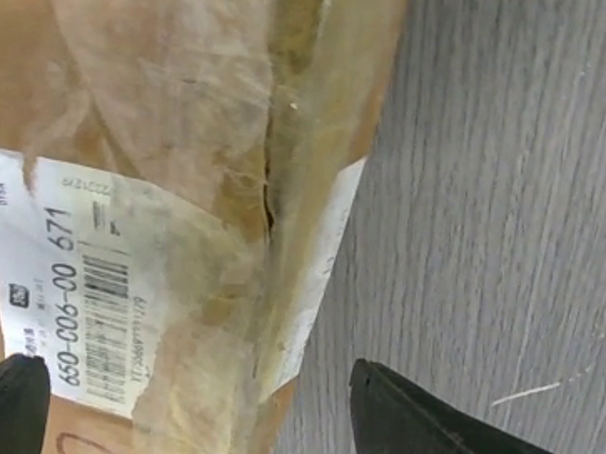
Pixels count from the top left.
The approach depth from the fingertips to the box @ x=161, y=55 is about 1.4 centimetres.
To be in line with the box @ x=161, y=55, the fingertips should slide 0.5 centimetres to the left.
